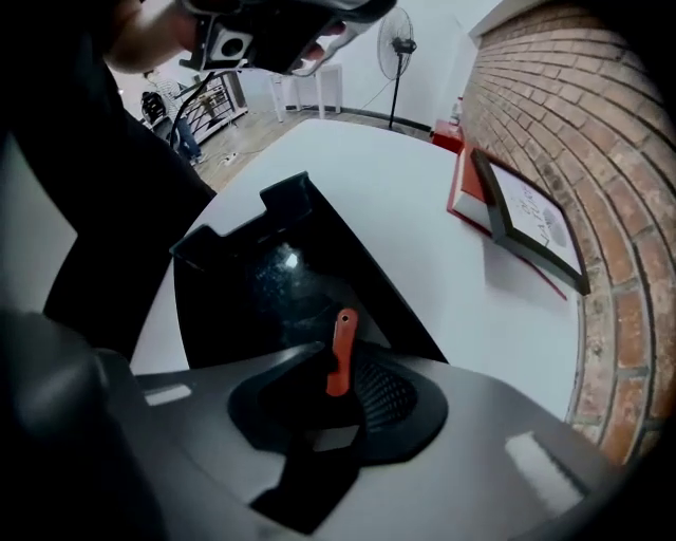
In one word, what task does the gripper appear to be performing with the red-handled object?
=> Grasping
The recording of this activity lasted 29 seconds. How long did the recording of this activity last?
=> 29 seconds
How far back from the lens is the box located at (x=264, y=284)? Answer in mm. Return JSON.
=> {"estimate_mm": 140}
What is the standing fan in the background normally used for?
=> Circulating air
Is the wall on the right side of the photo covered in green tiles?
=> No, the wall on the right is made of brick.
